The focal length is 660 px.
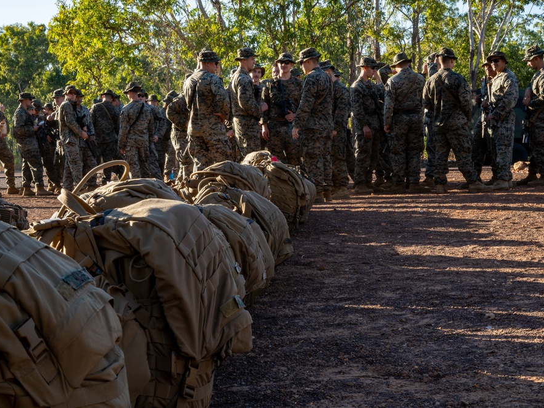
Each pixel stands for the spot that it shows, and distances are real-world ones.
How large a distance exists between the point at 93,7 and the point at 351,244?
651 inches

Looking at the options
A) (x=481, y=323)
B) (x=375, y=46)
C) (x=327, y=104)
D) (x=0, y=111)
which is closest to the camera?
(x=481, y=323)

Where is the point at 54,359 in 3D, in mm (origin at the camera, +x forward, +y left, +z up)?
(1896, 626, -448)

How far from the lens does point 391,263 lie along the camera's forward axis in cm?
617

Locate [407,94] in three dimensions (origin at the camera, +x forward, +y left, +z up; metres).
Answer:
(10.65, -2.18, 1.76)

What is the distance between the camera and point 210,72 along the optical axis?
9.08 meters

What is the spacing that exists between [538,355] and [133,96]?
10.1 metres

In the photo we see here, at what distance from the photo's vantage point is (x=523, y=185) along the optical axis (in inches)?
460

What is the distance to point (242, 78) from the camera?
10.0m

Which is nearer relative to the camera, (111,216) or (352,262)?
(111,216)

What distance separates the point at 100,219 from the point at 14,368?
94cm

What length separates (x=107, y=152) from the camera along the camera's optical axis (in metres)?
14.3

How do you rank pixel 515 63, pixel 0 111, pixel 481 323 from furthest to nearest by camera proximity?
1. pixel 515 63
2. pixel 0 111
3. pixel 481 323

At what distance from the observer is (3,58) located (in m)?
42.2

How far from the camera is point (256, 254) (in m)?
3.83

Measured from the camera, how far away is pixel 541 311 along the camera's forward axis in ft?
14.7

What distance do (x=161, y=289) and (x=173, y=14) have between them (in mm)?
19670

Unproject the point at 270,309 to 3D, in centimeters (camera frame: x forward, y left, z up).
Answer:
(479, 1, -76)

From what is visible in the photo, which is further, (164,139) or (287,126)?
(164,139)

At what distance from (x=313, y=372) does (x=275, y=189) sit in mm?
3714

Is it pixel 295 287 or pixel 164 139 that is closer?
pixel 295 287

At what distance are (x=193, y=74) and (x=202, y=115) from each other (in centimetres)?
62

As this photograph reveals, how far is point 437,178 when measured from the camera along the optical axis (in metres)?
11.0
